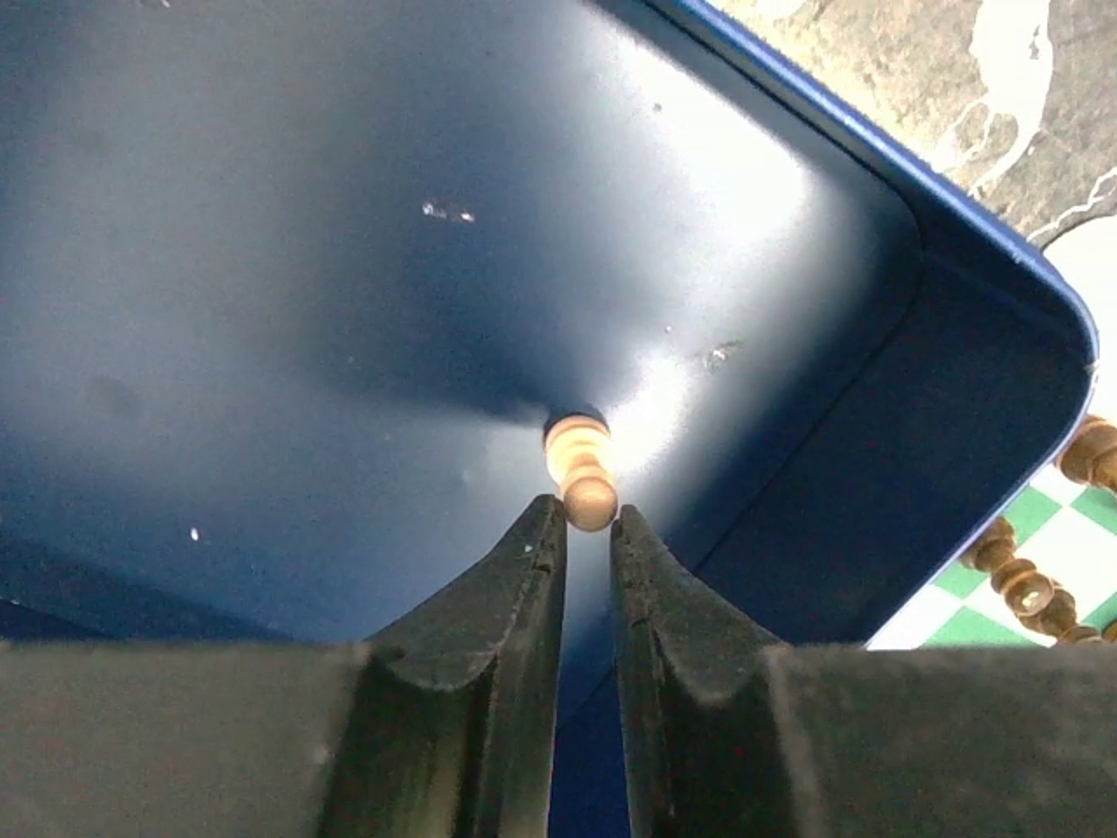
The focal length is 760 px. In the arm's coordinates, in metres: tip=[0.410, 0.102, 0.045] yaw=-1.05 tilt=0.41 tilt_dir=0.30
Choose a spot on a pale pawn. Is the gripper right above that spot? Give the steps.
Pale pawn: pixel (580, 468)
Spot straight below the gripper: (585, 516)
Error right in the image ≈ 0.000 m
Error up in the image ≈ 0.007 m
Image right, in the arm's axes = (cos(yaw), sin(yaw)) = (cos(-1.05), sin(-1.05)) = (0.498, -0.867)
Image up, in the arm's axes = (-sin(yaw), cos(yaw)) = (0.867, 0.498)
Move = error right × image right + error up × image up = 0.000 × (0.498, -0.867) + 0.007 × (0.867, 0.498) = (0.006, 0.003) m
Target = tip + move = (0.410, 0.102) + (0.006, 0.003) = (0.416, 0.105) m
Distance to move = √(0.006² + 0.003²) = 0.007 m
Lined up (within 0.02 m)? 0.007 < 0.02, so yes
